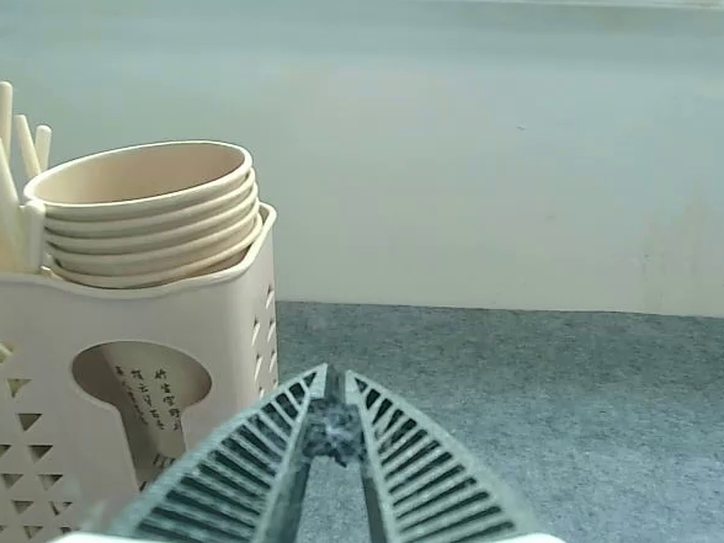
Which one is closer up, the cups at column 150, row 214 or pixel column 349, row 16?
The cups at column 150, row 214
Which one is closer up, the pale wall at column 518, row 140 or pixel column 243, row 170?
Pixel column 243, row 170
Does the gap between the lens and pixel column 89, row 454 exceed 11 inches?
Nope
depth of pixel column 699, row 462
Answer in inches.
~12.6 inches
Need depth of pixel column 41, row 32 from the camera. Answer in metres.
~0.410 metres
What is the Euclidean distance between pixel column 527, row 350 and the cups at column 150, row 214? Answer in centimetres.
~32.8 centimetres
